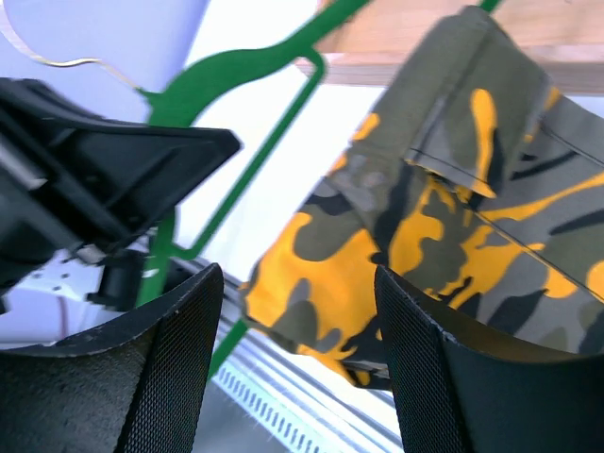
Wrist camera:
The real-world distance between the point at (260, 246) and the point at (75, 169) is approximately 35 centimetres.
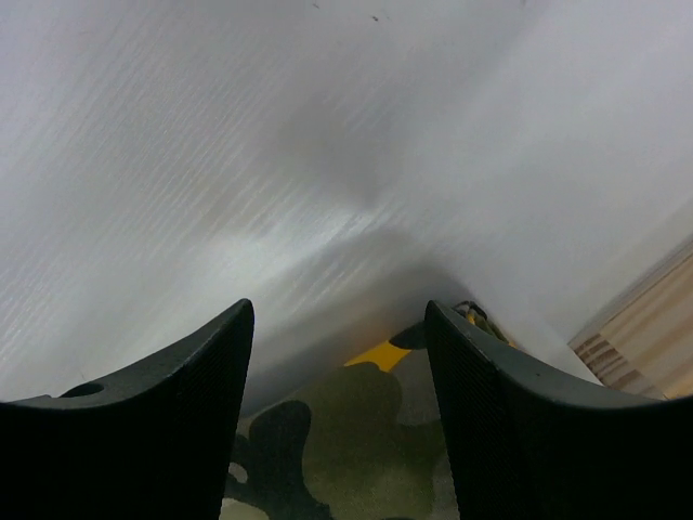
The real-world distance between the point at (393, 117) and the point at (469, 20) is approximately 4 centimetres.
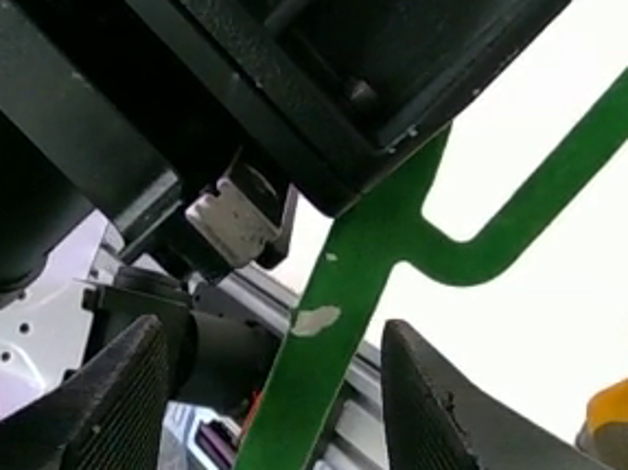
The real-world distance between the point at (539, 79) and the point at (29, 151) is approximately 40 centimetres.
